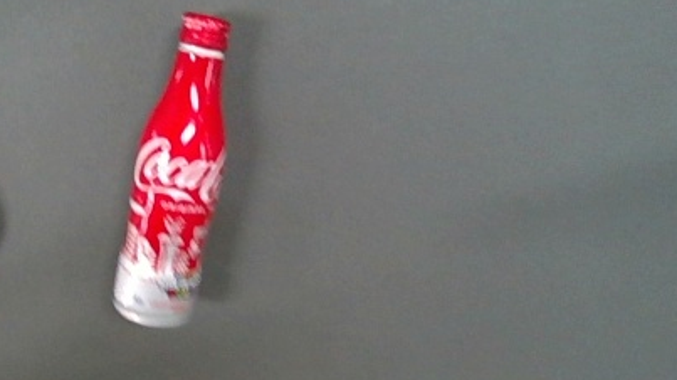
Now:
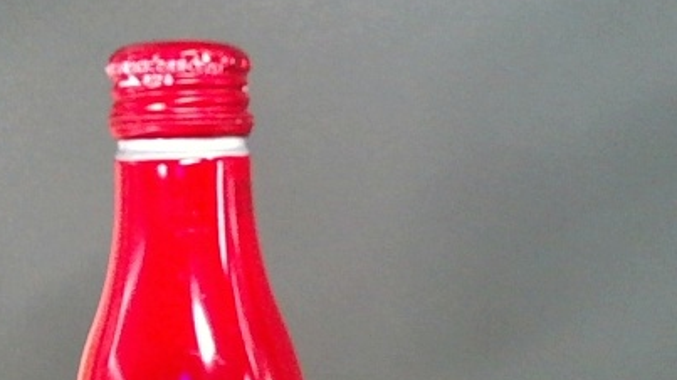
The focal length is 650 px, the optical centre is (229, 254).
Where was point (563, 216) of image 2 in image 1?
[550, 267]
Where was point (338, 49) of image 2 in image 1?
[375, 72]
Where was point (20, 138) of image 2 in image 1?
[69, 94]
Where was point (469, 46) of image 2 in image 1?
[499, 94]
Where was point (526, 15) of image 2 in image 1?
[561, 76]
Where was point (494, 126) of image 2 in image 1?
[505, 173]
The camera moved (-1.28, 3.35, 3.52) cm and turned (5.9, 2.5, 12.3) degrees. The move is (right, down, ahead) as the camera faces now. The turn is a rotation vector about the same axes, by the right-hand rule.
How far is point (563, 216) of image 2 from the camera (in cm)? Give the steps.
Match in image 1: (550, 267)
Lens distortion: small
Corrected for the turn = (550, 267) rotated by (-5.9, -2.5, -12.3) degrees = (519, 268)
Shift in y = 268 - 216 = 52 px
Pixels from centre = 268 - 254 = 14 px
Depth = (focal length × move down - pixels from centre × move ahead) / shift = (650 × 3.35 - 14 × 3.52) / 52 = (2177.5 - 49.28) / 52 = 2128.22 / 52 = 40.9 cm
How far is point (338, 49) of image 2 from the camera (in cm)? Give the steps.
Match in image 1: (375, 72)
Lens distortion: small
Corrected for the turn = (375, 72) rotated by (-5.9, -2.5, -12.3) degrees = (309, 120)
Shift in y = 120 - 49 = 71 px
Pixels from centre = 120 - 254 = -134 px
Depth = (focal length × move down - pixels from centre × move ahead) / shift = (650 × 3.35 - (-134) × 3.52) / 71 = (2177.5 - (-471.68)) / 71 = 2649.18 / 71 = 37.3 cm
